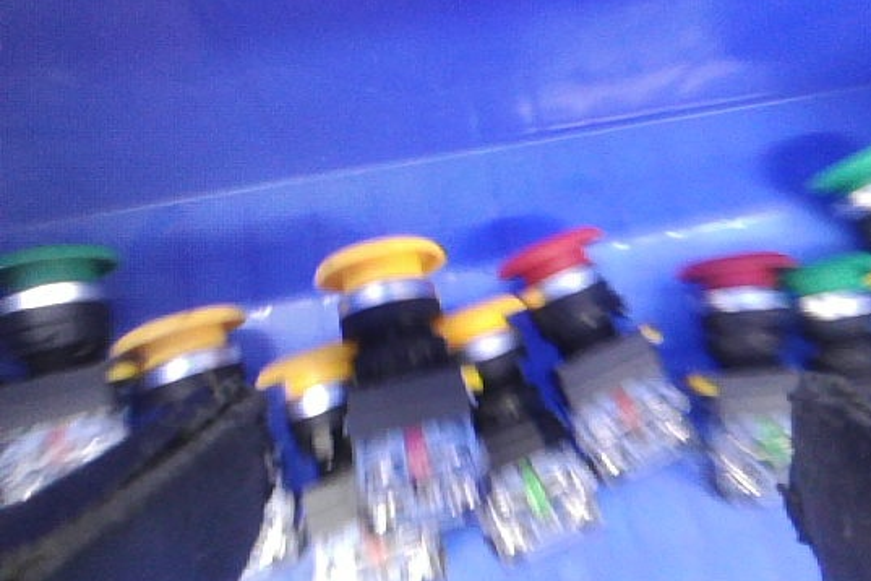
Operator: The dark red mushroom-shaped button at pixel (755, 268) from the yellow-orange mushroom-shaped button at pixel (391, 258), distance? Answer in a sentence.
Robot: It comes to 112mm.
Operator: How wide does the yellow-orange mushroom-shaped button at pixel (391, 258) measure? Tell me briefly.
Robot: The yellow-orange mushroom-shaped button at pixel (391, 258): about 12mm.
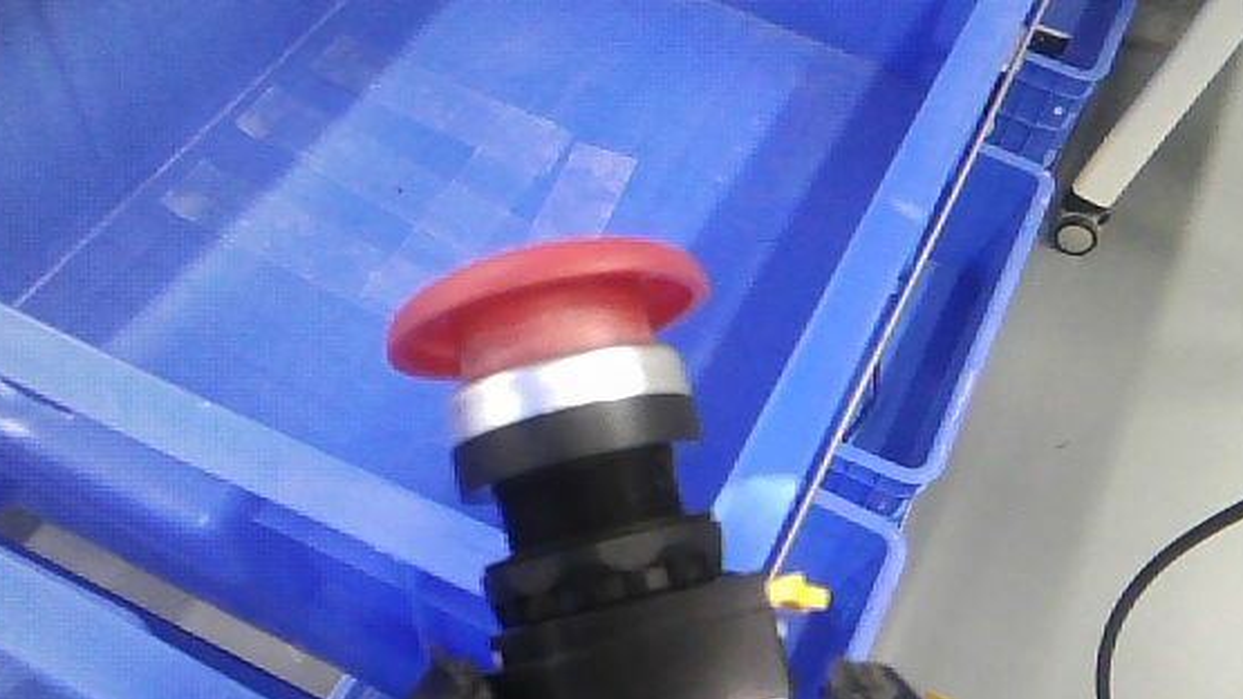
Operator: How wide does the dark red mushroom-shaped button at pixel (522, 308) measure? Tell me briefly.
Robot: The dark red mushroom-shaped button at pixel (522, 308): about 12mm.
